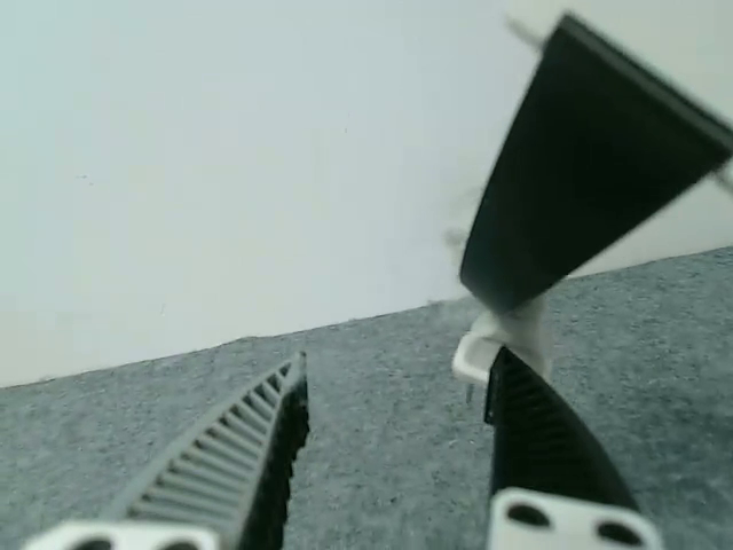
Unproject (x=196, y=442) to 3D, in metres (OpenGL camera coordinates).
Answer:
(-0.031, -0.030, -0.094)

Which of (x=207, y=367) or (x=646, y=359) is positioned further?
(x=207, y=367)

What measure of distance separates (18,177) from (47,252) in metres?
0.064

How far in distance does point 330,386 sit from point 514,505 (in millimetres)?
327

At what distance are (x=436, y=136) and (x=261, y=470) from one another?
0.367 meters

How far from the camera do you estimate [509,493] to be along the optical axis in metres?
0.079

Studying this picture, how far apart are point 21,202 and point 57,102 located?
8.8cm

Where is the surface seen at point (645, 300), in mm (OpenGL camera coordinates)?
(233, -20, -431)

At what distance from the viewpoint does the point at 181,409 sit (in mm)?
404

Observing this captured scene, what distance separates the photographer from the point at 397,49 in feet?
1.274

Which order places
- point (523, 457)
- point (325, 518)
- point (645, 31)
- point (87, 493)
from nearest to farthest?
point (523, 457) → point (325, 518) → point (87, 493) → point (645, 31)

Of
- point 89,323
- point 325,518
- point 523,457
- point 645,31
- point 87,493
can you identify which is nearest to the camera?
point 523,457

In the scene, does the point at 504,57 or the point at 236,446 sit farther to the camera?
the point at 504,57

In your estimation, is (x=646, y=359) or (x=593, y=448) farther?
(x=646, y=359)

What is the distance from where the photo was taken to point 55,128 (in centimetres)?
39.3

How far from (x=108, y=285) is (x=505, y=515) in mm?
446

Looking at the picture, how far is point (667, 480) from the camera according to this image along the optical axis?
279 millimetres

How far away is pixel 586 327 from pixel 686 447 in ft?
0.424

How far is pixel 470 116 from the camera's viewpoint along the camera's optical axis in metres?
0.412

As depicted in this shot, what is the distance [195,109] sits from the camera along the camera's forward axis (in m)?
0.396

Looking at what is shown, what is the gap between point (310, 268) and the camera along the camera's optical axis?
1.499 feet

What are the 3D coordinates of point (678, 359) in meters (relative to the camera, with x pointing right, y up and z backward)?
(0.219, -0.058, -0.362)

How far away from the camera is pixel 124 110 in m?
0.392
